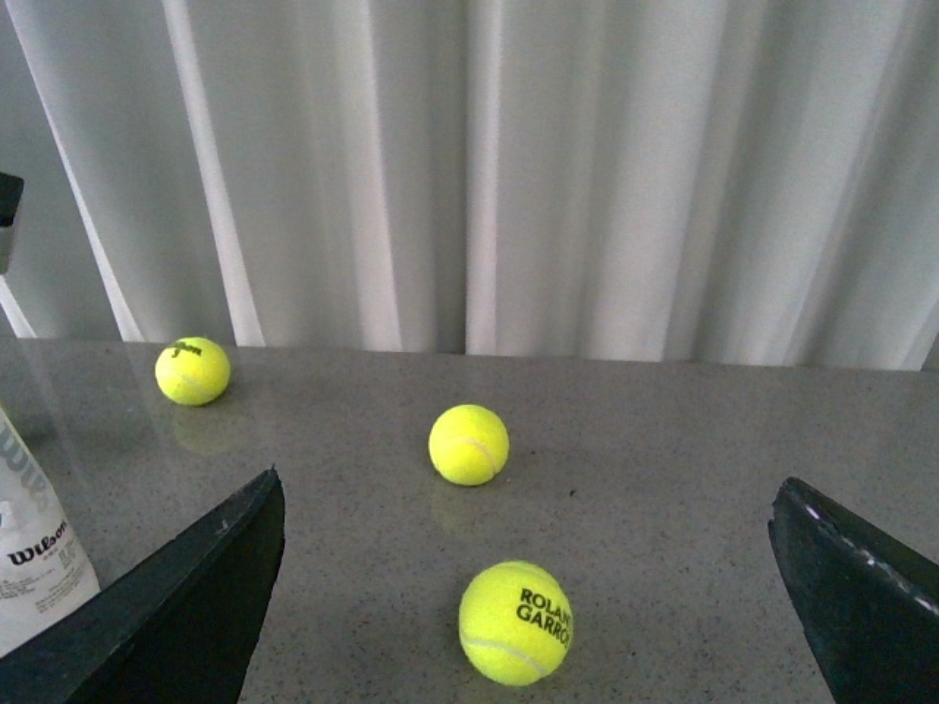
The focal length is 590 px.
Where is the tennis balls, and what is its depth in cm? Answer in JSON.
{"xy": [470, 445], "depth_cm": 47.0}
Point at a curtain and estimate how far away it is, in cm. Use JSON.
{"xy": [589, 178], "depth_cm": 61.8}
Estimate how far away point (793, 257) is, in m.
0.624
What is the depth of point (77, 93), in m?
0.562
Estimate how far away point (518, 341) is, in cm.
70.5
